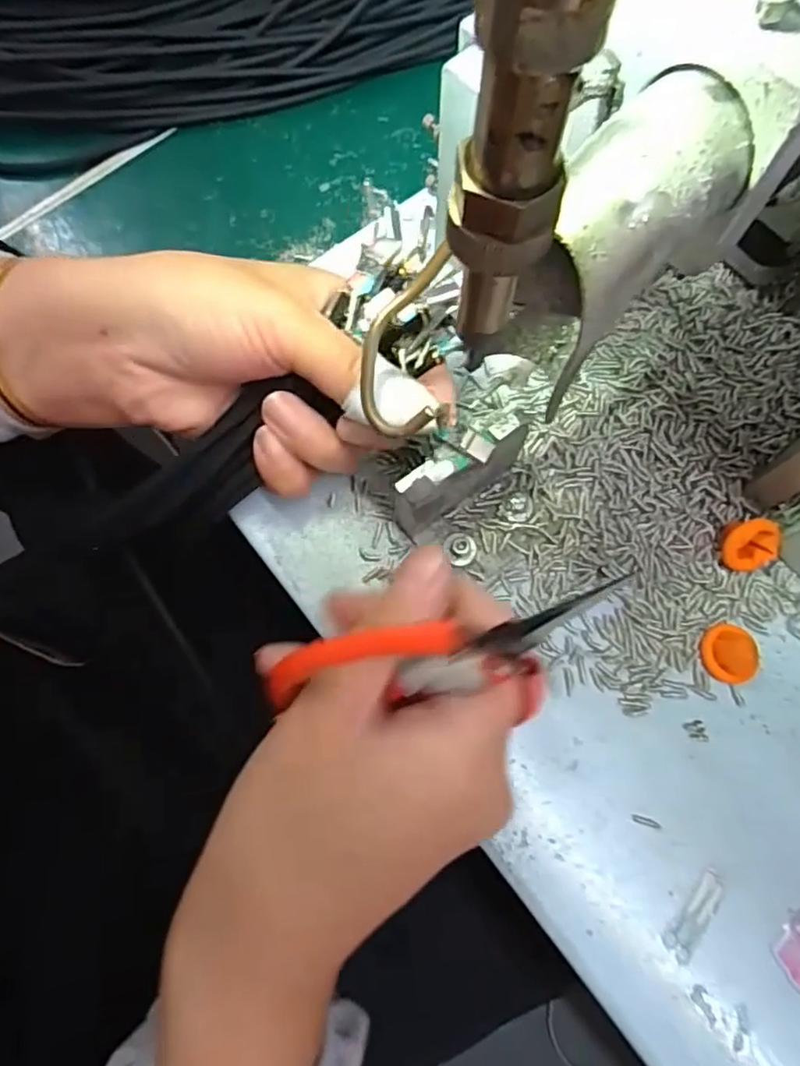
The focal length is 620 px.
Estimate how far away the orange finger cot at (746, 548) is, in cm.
22.4
